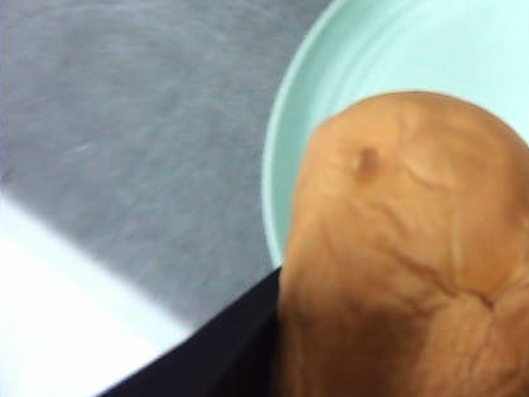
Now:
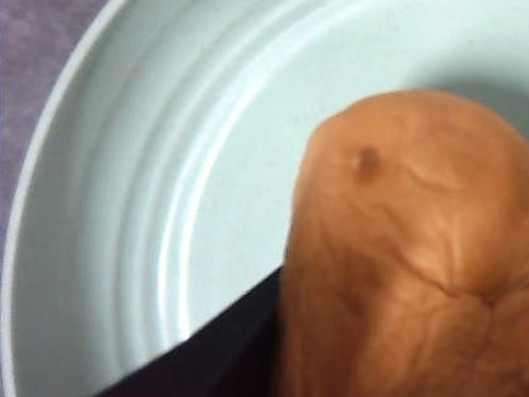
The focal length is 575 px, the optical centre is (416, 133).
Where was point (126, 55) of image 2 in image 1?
[346, 21]
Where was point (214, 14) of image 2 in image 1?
[393, 3]
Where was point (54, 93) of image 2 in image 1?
[309, 37]
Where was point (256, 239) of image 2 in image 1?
hidden
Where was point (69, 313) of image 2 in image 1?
[299, 158]
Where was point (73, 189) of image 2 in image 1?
[310, 90]
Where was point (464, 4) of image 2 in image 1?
out of view
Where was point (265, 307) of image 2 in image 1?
on the gripper
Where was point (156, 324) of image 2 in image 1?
hidden
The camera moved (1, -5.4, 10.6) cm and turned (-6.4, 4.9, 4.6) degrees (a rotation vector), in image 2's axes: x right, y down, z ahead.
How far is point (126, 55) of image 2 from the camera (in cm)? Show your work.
Same point in image 1: (346, 21)
Lens distortion: small
Without the rotation = (346, 21) rotated by (6.4, -4.9, -4.6) degrees = (281, -41)
Parallax in x = 281 − 126 = 155 px
Pixels from centre = 281 − 416 = -135 px
Depth = (focal length × move right − pixels from centre × move ahead) ÷ parallax = (575 × 1 − (-135) × 10.6) ÷ 155 = (575 − (-1431)) ÷ 155 = 2006 ÷ 155 = 12.9 cm
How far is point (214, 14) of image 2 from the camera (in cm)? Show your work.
Same point in image 1: (393, 3)
Lens distortion: small
Without the rotation = (393, 3) rotated by (6.4, -4.9, -4.6) degrees = (328, -63)
Parallax in x = 328 − 214 = 114 px
Pixels from centre = 328 − 416 = -88 px
Depth = (focal length × move right − pixels from centre × move ahead) ÷ parallax = (575 × 1 − (-88) × 10.6) ÷ 114 = (575 − (-932.8)) ÷ 114 = 1507.8 ÷ 114 = 13.2 cm
